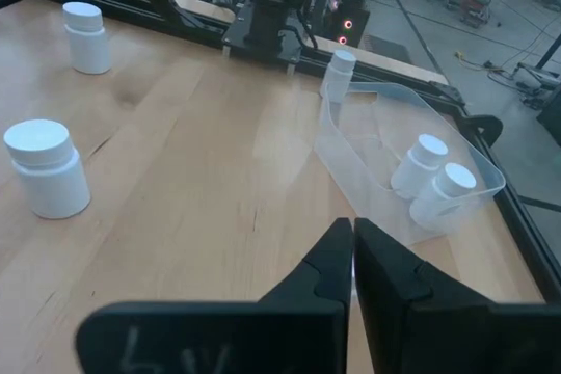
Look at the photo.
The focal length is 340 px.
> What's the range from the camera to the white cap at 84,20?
36.7 centimeters.
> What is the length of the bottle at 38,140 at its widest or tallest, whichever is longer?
7.5 centimeters.
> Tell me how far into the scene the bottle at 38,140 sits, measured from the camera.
22.8 centimeters.
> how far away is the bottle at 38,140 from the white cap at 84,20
21.5 centimeters.
